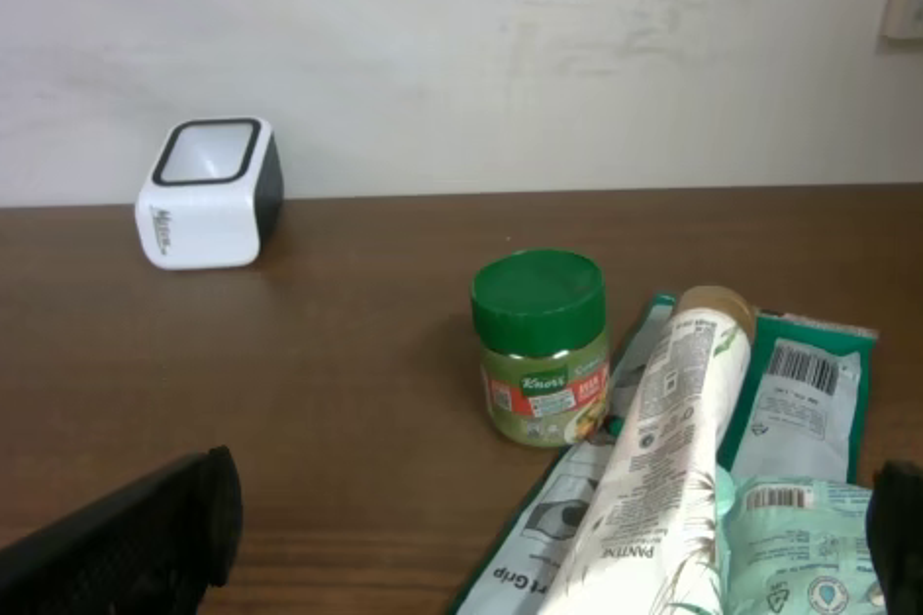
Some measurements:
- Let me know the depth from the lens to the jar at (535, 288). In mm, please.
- 301 mm
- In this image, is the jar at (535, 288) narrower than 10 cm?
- Yep
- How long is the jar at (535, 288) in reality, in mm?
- 97 mm
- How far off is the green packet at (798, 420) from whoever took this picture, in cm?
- 32.6 cm
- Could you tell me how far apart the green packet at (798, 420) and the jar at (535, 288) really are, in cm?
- 15.4 cm
